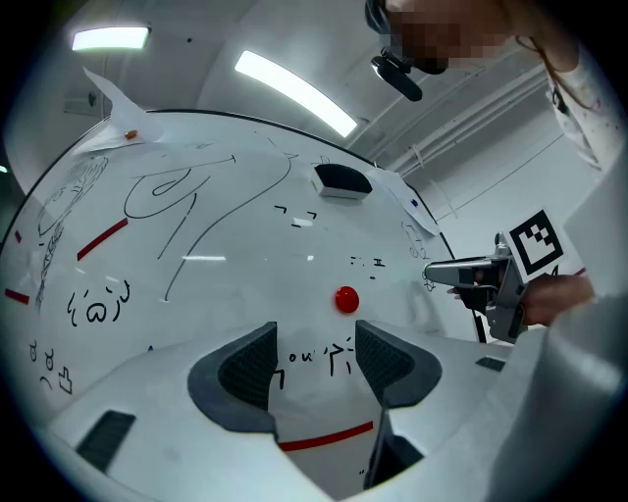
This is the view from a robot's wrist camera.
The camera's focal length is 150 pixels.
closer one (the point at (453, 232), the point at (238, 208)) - the point at (238, 208)
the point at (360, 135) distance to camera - 140.4 cm
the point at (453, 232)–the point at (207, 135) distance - 224.5 cm
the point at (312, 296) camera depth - 14.9 cm
